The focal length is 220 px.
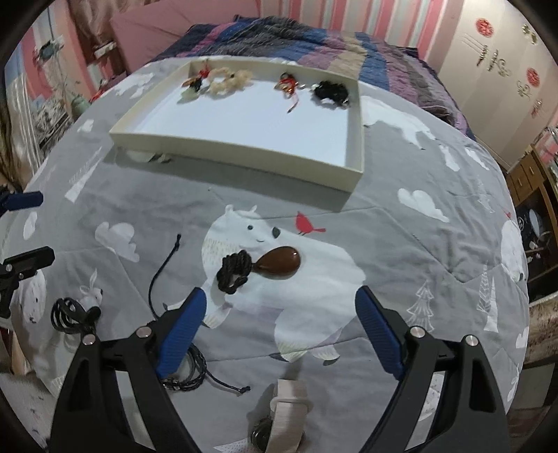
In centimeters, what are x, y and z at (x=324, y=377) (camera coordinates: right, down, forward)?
(3.6, 12.0, 14.0)

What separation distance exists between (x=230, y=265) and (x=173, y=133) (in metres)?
0.211

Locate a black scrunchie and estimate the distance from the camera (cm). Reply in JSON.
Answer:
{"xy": [330, 91], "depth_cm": 28.8}

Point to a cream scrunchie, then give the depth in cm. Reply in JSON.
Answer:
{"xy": [230, 81], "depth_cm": 28.2}

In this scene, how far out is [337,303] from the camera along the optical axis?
0.168 metres

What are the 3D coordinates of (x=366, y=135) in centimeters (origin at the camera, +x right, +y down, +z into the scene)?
(12.4, -13.4, 26.8)

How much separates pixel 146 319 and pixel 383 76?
1349 millimetres

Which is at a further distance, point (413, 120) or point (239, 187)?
point (413, 120)

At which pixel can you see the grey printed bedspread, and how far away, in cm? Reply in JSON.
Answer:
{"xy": [401, 244], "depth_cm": 19.6}

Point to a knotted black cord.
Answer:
(234, 273)

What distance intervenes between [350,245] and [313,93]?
267mm

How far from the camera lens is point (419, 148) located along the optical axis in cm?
26.7

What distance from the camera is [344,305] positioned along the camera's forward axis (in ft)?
0.551

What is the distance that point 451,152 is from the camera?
0.906ft

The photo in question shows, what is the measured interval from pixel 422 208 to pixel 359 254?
0.373ft

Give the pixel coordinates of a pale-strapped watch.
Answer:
(284, 418)

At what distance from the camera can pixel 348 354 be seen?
15.0 centimetres

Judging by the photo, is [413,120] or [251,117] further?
[413,120]

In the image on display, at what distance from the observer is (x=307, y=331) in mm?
158

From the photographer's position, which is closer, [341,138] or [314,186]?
[314,186]

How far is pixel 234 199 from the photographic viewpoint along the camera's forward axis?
0.206 meters

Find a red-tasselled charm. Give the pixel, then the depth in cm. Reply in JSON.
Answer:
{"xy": [288, 84], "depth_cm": 30.3}

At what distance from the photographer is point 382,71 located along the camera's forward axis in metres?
0.909
